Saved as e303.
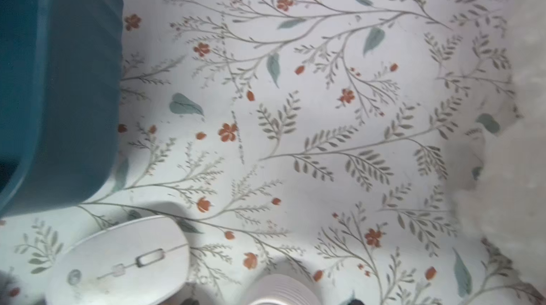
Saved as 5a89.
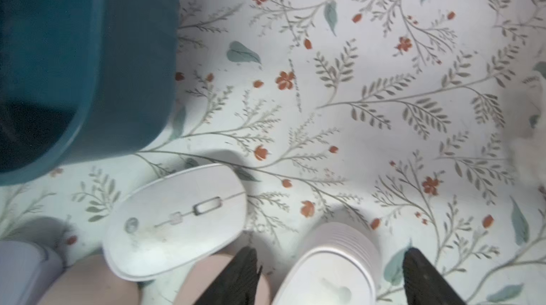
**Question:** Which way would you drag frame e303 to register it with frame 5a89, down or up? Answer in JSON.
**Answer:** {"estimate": "up"}

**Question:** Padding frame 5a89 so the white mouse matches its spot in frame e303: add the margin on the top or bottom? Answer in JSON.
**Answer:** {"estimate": "top"}

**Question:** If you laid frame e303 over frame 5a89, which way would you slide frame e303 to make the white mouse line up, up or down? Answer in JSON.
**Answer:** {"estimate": "up"}

